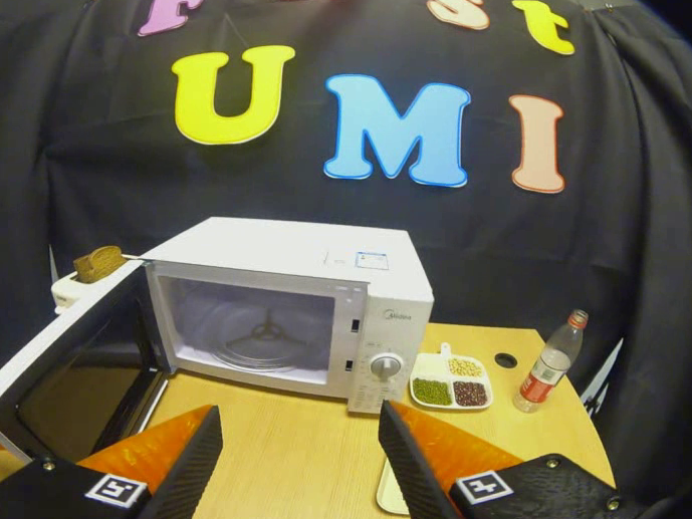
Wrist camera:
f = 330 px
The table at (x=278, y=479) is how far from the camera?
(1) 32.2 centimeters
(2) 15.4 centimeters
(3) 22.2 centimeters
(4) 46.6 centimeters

1

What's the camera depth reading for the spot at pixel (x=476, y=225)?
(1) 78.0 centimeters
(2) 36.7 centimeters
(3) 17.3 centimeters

1

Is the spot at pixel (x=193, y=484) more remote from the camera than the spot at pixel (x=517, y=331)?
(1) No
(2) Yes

1

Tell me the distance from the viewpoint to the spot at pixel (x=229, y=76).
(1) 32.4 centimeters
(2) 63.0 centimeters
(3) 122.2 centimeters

2

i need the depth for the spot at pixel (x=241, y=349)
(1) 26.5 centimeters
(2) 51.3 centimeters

2

